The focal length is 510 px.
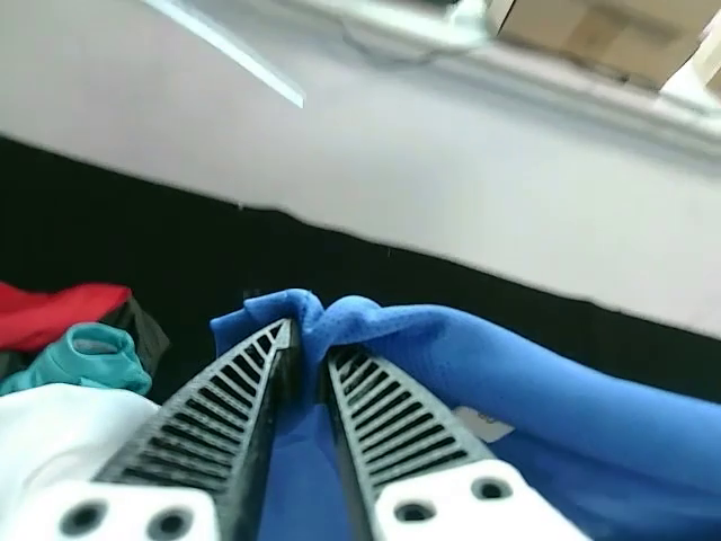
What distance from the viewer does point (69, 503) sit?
0.07 m

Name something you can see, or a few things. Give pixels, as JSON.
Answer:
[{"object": "blue shirt", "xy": [339, 321]}]

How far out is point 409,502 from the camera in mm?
74
